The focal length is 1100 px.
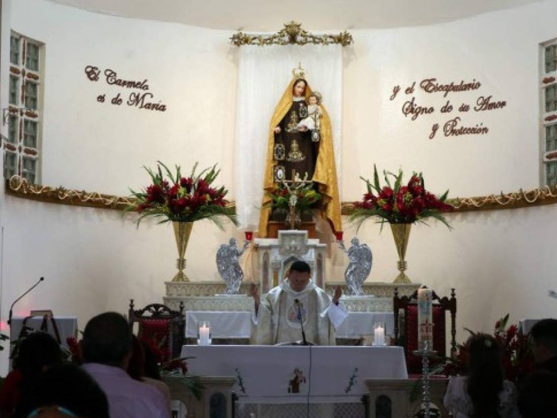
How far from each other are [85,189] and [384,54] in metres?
4.56

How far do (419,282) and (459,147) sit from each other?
1921mm

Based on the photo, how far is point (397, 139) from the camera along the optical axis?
1527cm

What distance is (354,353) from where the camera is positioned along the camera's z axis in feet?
29.4

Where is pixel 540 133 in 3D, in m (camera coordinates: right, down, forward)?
(3.35, -0.96, 14.07)

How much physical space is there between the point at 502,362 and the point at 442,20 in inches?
406

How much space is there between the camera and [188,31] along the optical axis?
15.4m

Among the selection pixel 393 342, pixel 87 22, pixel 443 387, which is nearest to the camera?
pixel 443 387

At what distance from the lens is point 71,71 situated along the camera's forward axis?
47.5 ft

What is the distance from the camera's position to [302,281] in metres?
9.93

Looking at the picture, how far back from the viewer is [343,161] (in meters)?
15.4

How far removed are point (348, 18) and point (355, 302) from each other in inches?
185

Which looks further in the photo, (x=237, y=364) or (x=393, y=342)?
(x=393, y=342)

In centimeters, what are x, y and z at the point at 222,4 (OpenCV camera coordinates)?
(-78, -284, 1537)

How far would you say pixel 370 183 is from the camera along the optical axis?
15238mm

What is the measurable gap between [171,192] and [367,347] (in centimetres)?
486

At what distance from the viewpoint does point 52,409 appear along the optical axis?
300 cm

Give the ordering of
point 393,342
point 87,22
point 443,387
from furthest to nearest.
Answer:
point 87,22, point 393,342, point 443,387

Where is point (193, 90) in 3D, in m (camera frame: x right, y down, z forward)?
(-1.19, -1.65, 15.41)

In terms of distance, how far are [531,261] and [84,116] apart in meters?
6.06

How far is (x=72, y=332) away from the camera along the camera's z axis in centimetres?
1111

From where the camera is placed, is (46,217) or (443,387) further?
(46,217)

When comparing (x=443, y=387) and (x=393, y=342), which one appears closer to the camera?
(x=443, y=387)
